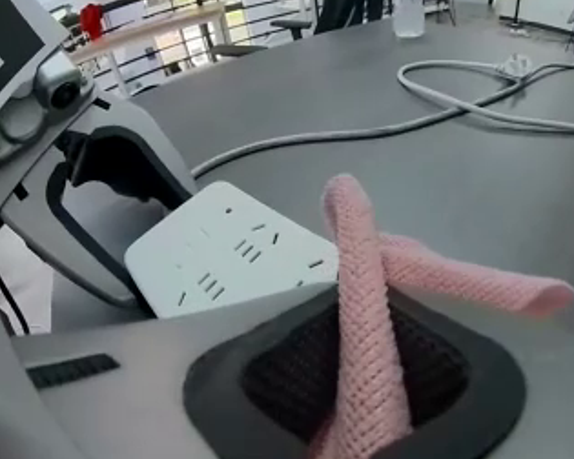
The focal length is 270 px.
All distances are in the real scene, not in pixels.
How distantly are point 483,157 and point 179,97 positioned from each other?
440 mm

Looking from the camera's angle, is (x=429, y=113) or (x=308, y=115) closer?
(x=429, y=113)

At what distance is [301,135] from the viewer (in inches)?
10.07

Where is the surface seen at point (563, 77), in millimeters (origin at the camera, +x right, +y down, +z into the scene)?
(406, -202, 227)

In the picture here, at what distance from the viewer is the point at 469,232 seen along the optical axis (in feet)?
0.506

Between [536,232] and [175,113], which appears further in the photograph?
[175,113]

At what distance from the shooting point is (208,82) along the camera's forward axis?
1.427 feet

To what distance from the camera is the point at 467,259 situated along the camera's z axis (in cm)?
14.4

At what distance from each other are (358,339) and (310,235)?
0.074 m

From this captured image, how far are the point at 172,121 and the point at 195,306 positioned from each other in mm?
301

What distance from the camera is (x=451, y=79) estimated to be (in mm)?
284

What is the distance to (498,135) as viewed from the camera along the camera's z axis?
19.8cm

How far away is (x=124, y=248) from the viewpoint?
0.219 meters

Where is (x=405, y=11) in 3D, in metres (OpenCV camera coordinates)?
(0.221, -0.430, 0.395)

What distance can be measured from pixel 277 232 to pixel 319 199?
0.201 feet

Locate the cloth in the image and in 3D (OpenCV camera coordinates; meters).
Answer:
(367,294), at (0.025, 0.022, 0.090)

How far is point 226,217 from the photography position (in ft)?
0.570

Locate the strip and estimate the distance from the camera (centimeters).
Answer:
(228, 248), 15.9 centimeters

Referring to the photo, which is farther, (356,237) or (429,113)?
(429,113)
